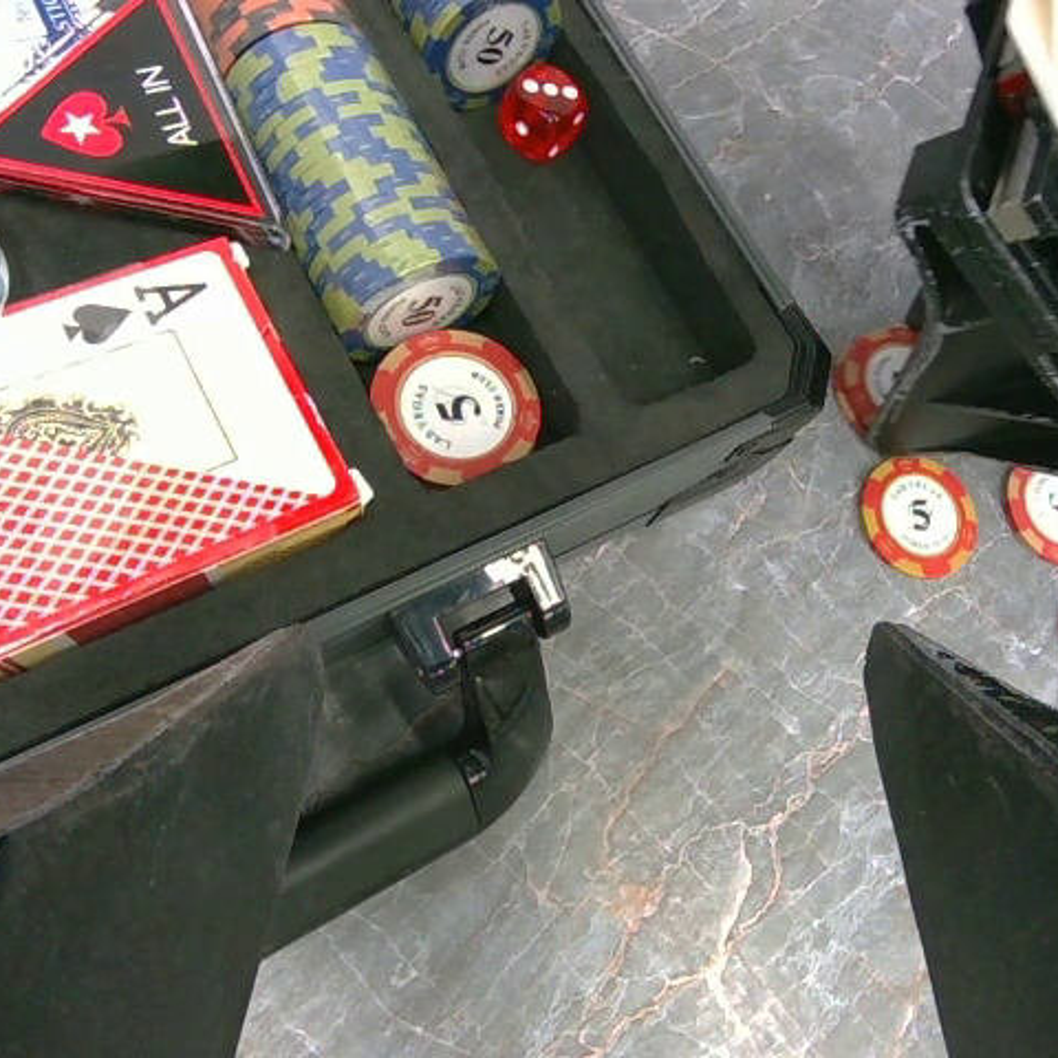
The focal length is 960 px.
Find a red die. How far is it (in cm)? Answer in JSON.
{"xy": [541, 104], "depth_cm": 24.8}
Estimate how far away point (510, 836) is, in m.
0.239
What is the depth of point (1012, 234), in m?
0.183
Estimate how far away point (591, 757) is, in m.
0.250
